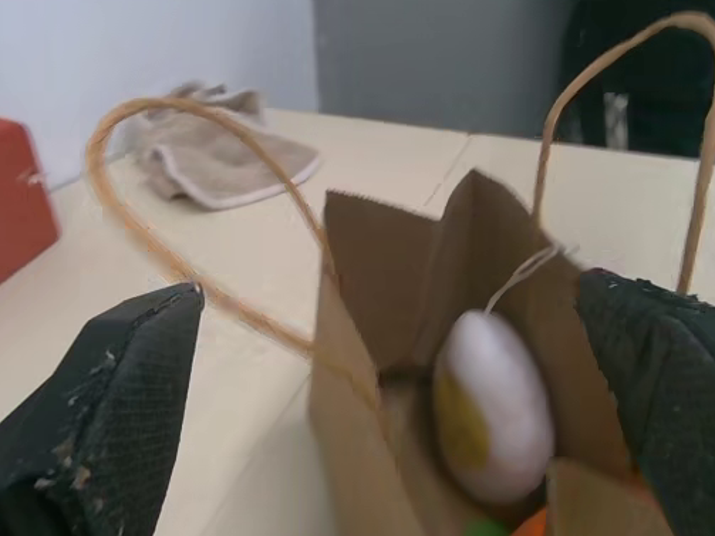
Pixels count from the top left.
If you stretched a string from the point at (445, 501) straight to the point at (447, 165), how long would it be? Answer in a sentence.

The 3D distance between the point at (445, 501) and the point at (447, 165) comes to 440 mm.

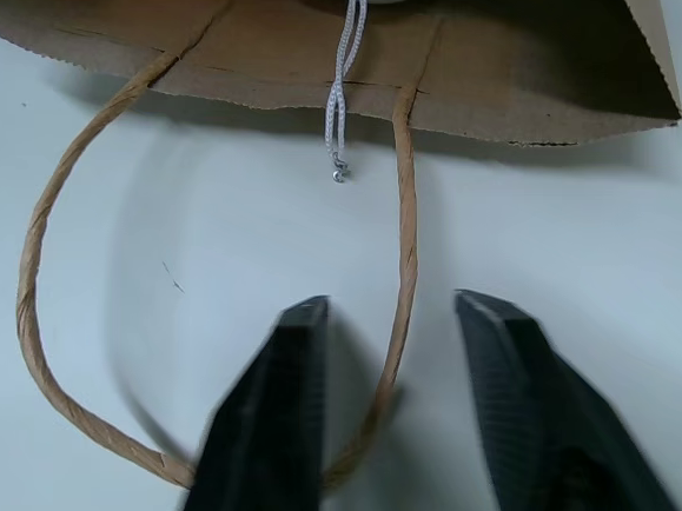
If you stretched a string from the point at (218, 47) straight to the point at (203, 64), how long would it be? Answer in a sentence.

The 3D distance between the point at (218, 47) and the point at (203, 64) comes to 7 mm.

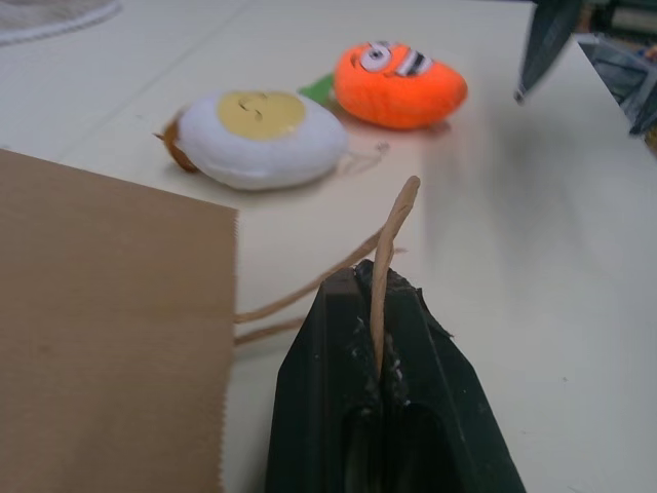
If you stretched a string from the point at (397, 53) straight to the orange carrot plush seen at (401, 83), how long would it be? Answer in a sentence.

The 3D distance between the point at (397, 53) and the orange carrot plush seen at (401, 83) comes to 23 mm.

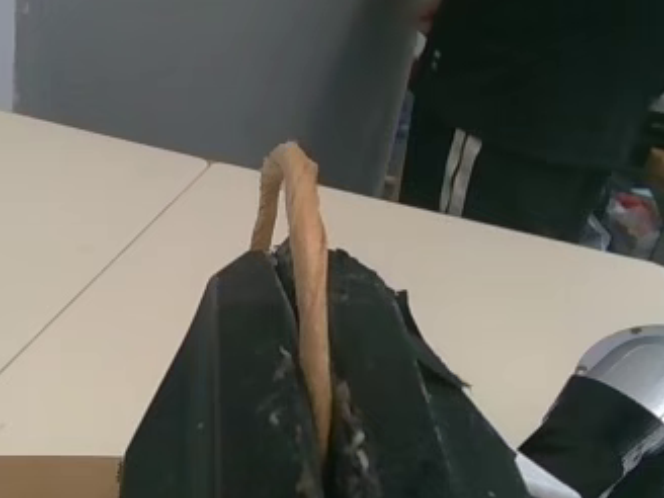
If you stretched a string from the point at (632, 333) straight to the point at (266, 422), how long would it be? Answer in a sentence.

The 3D distance between the point at (632, 333) and the point at (266, 422) comes to 286 mm.

